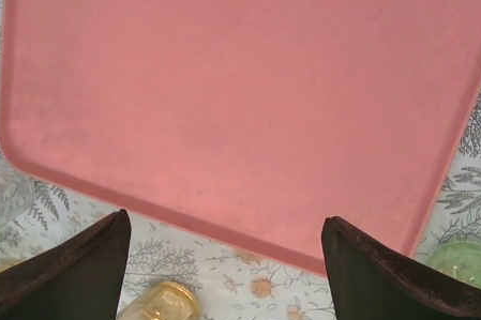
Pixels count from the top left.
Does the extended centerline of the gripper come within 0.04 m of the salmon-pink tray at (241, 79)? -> Nope.
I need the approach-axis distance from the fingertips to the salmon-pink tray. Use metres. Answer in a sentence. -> The fingertips would come level with the salmon-pink tray after a forward move of 0.184 m.
